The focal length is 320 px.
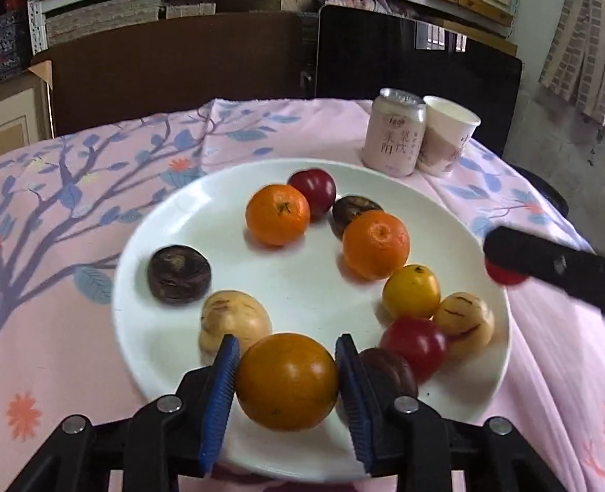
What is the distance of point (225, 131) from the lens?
393 millimetres

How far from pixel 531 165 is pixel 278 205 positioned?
1.566 metres

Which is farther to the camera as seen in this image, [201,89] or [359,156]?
[201,89]

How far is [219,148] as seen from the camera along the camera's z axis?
356 mm

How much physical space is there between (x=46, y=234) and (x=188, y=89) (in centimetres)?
83.1

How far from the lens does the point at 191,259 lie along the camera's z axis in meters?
0.193

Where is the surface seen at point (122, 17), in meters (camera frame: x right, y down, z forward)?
(-0.554, -0.740, 0.708)

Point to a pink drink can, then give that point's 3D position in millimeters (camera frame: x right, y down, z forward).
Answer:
[395,134], at (100, -119, 321)

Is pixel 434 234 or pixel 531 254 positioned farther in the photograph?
pixel 434 234

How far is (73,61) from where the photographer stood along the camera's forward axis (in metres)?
0.690

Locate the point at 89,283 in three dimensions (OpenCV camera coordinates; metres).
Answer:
(-0.157, 0.026, 0.198)

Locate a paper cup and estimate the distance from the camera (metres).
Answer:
(447, 131), 0.323 metres

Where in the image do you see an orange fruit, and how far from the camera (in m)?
[287, 381], 0.093 m

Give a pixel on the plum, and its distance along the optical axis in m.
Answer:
[505,276], 0.123 m

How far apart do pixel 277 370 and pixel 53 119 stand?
1088mm

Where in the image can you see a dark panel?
(416, 56)

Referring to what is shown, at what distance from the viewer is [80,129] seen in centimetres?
81.5

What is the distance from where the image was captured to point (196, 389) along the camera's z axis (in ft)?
0.273

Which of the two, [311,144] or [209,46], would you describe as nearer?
[311,144]

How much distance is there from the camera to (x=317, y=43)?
855 millimetres

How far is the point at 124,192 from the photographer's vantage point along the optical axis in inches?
11.12

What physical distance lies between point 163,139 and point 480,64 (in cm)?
125.3

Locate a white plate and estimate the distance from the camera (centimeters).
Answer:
(163,239), 21.0 centimeters
